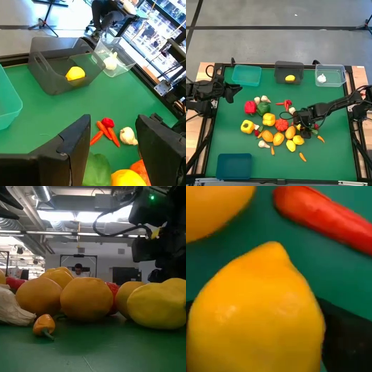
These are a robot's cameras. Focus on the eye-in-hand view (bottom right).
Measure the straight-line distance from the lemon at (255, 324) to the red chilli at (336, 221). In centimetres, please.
6.2
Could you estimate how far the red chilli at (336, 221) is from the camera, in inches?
4.2
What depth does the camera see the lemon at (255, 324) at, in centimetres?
7.3
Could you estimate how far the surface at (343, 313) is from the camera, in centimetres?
9.3
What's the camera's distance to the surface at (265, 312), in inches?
2.9
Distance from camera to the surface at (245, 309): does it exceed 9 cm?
no
